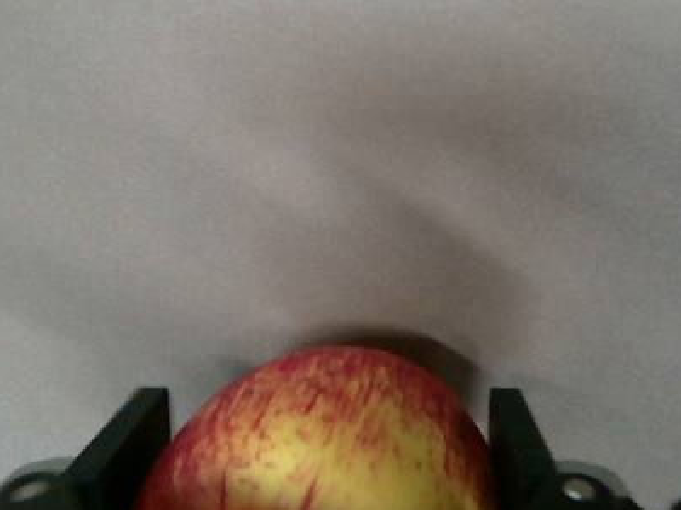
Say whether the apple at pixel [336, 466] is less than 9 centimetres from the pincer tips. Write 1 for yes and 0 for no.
1
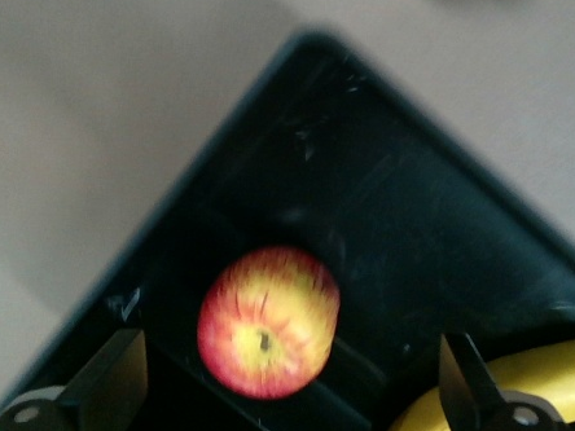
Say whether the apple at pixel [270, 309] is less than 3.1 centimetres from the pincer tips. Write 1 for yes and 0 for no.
0
